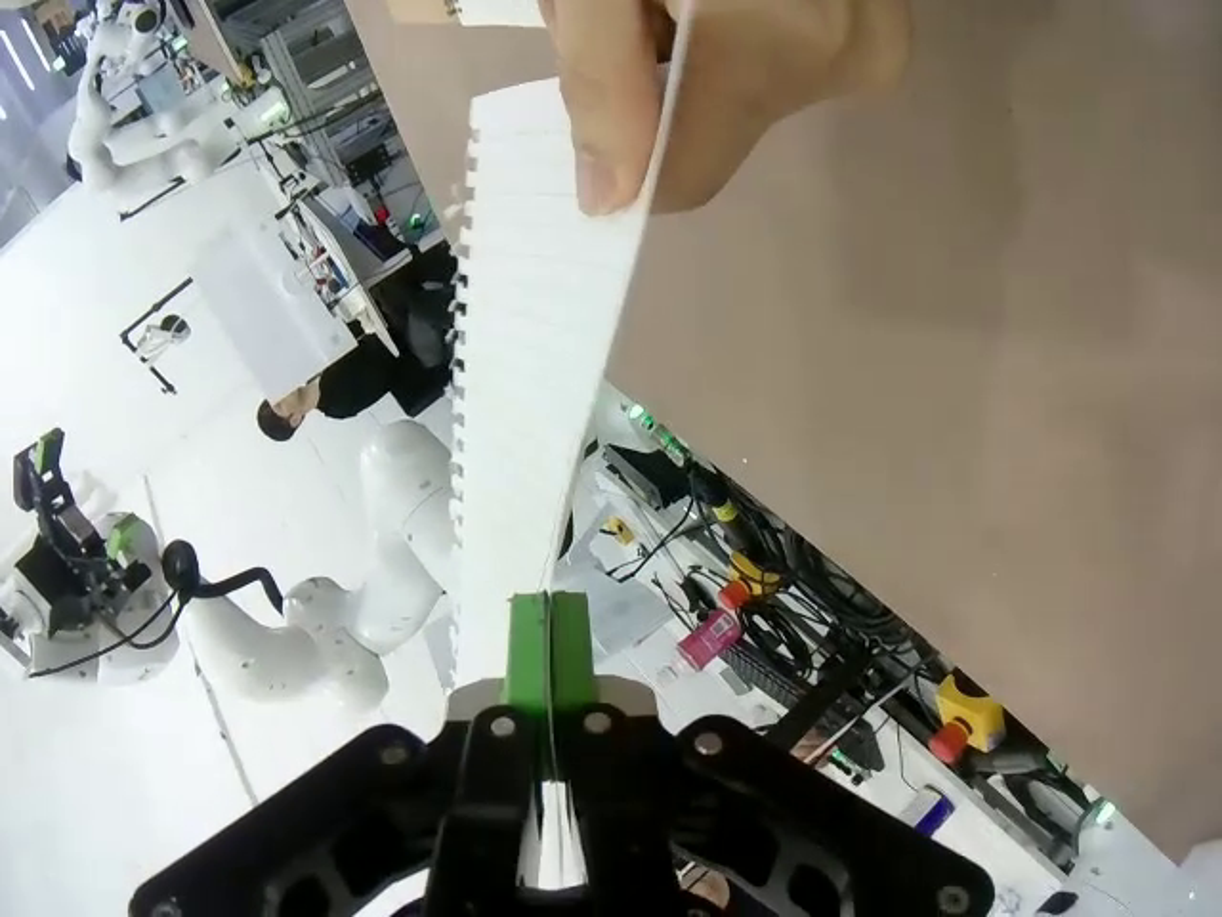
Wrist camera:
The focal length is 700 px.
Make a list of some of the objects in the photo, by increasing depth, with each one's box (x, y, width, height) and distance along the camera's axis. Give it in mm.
1. black keyboard: [722, 642, 162, 130]; 985 mm
2. pink bottle: [678, 608, 65, 63]; 1167 mm

